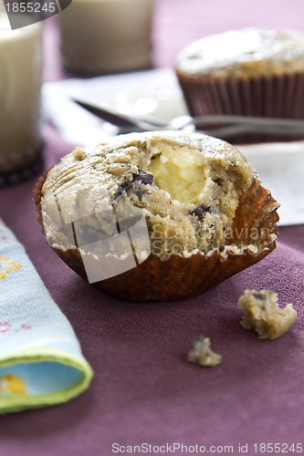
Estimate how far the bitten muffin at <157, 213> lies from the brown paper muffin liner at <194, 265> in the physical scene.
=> 1.9 cm
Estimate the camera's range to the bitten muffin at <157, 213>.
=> 24.6 cm
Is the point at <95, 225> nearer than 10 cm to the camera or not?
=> no
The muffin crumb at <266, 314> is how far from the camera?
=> 23.6 cm
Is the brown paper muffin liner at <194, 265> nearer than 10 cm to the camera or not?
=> no
